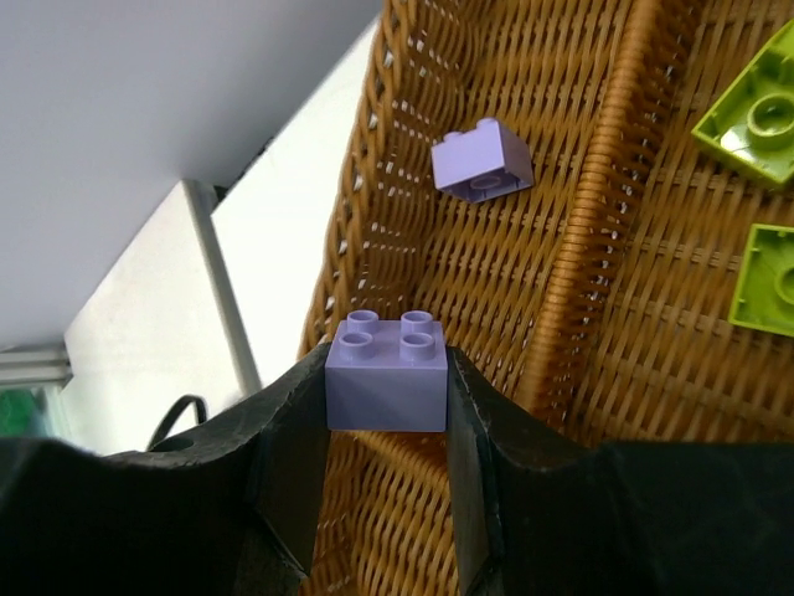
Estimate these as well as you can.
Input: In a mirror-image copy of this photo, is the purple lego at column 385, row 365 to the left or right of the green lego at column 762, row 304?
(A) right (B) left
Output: (A)
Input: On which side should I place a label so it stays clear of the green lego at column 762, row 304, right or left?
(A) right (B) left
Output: (B)
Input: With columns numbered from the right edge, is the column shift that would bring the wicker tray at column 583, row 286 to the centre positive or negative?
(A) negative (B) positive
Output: (B)
